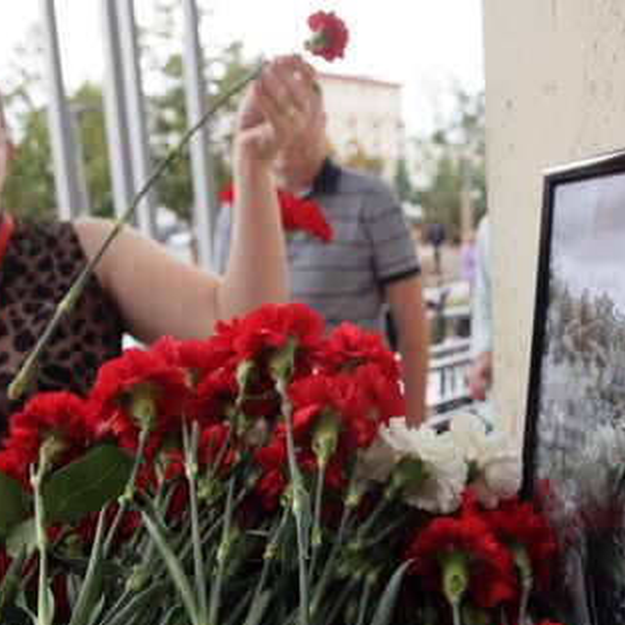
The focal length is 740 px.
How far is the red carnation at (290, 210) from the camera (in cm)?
119.8
